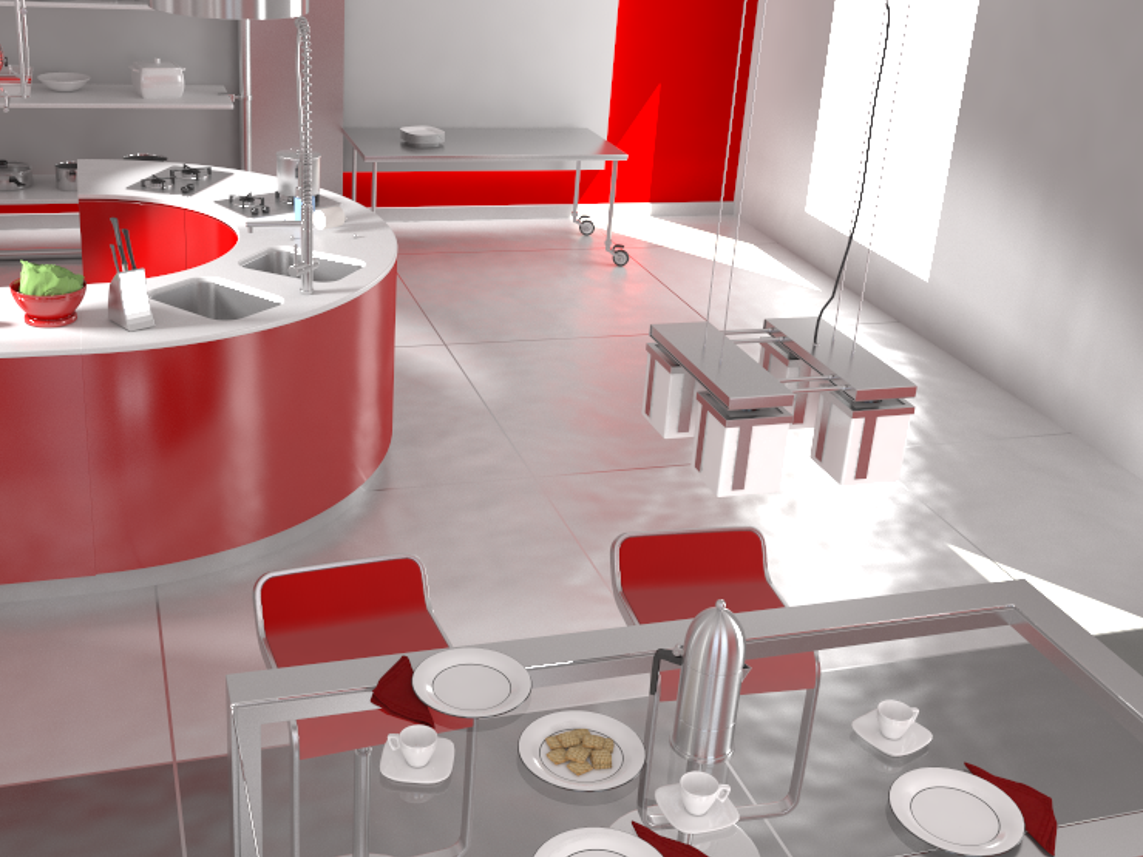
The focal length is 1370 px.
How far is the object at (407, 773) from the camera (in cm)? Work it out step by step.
Edges: (379, 760), (454, 761)
True span ≈ 12.4 cm
Span in the image = √((454 - 379)² + (761 - 760)²) = 75 px
Depth = focal length × true span / span in the image = 1370 × 12.4 / 75 = 226.5 cm
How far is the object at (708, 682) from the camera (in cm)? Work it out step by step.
Edges: (717, 600), (708, 764)
True span ≈ 27.5 cm
Span in the image = √((717 - 708)² + (764 - 600)²) = 164 px
Depth = focal length × true span / span in the image = 1370 × 27.5 / 164 = 229.7 cm
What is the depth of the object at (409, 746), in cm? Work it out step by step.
Edges: (387, 741), (436, 741)
True span ≈ 8.1 cm
Span in the image = 436 - 387 = 49 px
Depth = focal length × true span / span in the image = 1370 × 8.1 / 49 = 226.5 cm
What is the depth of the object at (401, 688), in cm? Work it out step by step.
Edges: (400, 656), (433, 728)
True span ≈ 14.0 cm
Span in the image = √((433 - 400)² + (728 - 656)²) = 79 px
Depth = focal length × true span / span in the image = 1370 × 14.0 / 79 = 242.8 cm
